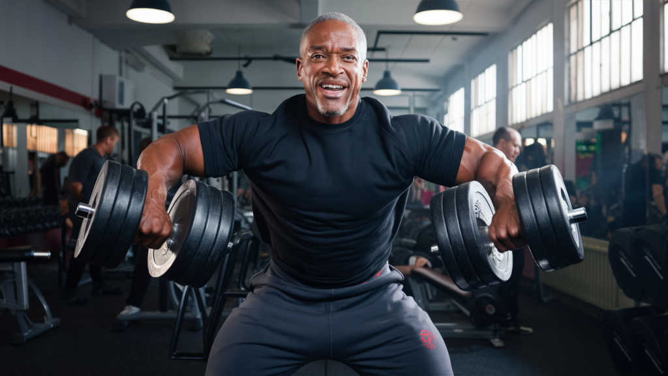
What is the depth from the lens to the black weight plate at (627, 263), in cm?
235.5
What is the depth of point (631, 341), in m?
2.23
